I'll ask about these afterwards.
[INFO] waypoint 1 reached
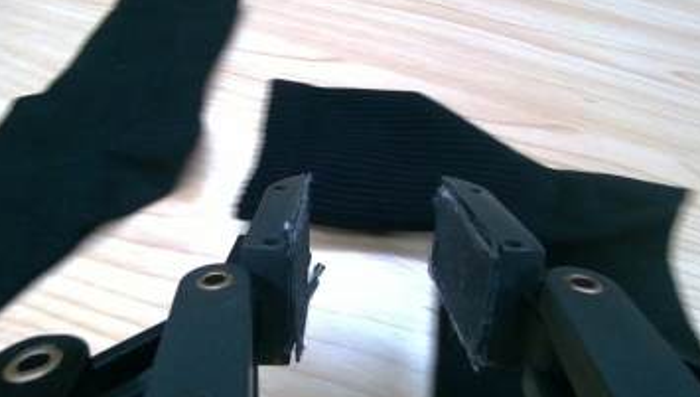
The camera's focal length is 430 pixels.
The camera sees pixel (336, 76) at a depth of 211 millimetres.
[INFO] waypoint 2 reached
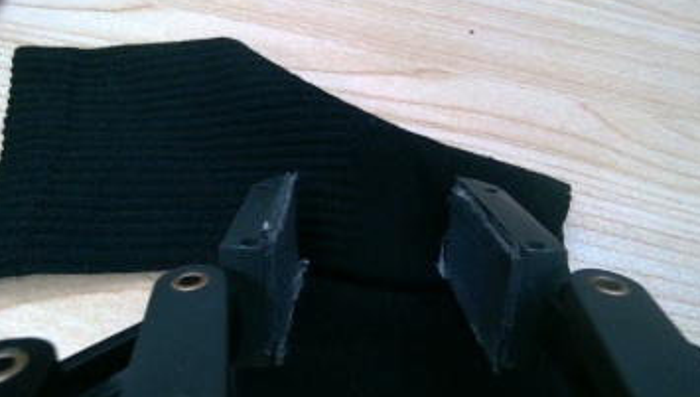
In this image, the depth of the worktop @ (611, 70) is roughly 146 millimetres.
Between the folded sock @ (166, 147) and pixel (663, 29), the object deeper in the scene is pixel (663, 29).
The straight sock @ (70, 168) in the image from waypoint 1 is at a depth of 172 millimetres.
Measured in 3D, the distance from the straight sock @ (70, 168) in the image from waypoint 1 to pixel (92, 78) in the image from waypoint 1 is 57 millimetres.
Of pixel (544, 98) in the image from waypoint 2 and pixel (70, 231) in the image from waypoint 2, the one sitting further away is pixel (544, 98) in the image from waypoint 2.
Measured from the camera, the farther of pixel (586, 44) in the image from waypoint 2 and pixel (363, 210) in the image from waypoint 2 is pixel (586, 44) in the image from waypoint 2.
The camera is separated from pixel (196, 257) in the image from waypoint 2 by 95 millimetres.
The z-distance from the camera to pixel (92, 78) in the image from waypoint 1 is 204 millimetres.
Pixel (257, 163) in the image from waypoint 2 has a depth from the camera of 108 millimetres.
